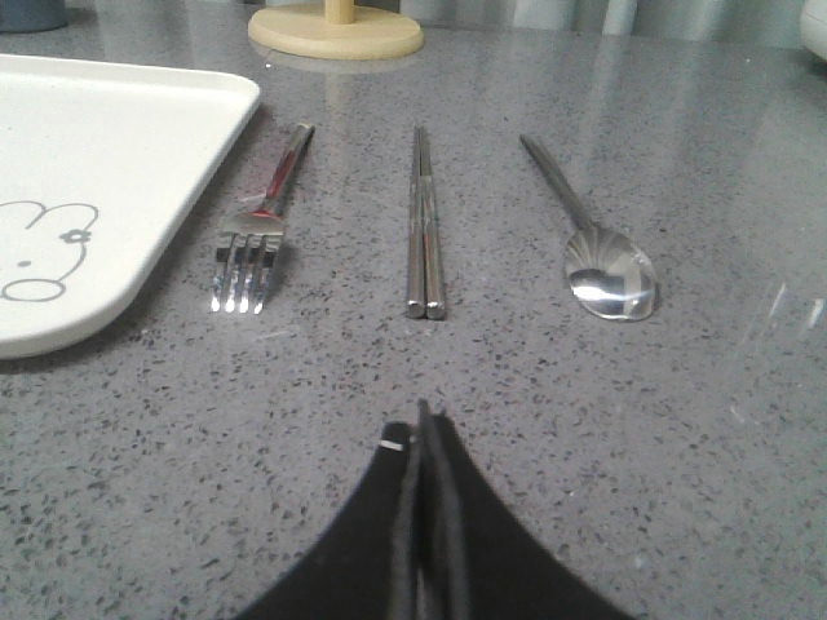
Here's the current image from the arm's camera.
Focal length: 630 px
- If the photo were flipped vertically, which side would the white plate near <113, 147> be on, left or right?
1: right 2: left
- 2
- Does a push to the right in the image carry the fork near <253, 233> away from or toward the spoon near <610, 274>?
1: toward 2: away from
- 1
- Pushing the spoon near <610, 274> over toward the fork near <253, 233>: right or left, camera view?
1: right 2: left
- 2
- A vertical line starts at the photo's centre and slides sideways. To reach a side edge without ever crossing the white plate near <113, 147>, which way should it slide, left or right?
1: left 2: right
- 2
